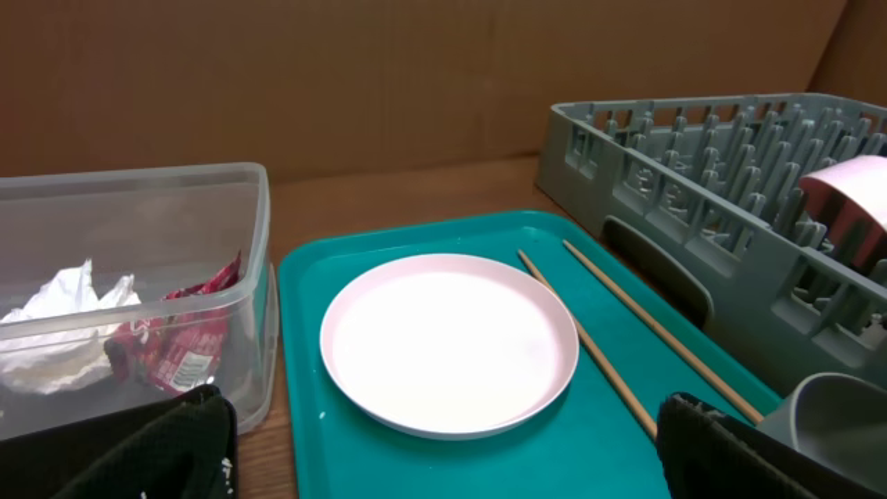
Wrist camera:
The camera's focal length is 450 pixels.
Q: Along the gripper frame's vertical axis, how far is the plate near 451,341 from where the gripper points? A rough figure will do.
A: The up/down offset of the plate near 451,341 from the tool axis, in the tool frame, is 14 cm down.
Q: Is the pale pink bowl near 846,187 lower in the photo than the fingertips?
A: No.
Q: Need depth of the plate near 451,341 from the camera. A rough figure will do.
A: The z-distance from the camera to the plate near 451,341 is 34 cm.
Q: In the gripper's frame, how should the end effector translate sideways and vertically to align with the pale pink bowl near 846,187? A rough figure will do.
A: Aligning the claw with the pale pink bowl near 846,187 in gripper coordinates takes 32 cm to the right and 4 cm down.
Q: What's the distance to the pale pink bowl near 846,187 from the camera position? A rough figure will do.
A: From the look of it, the pale pink bowl near 846,187 is 36 cm from the camera.
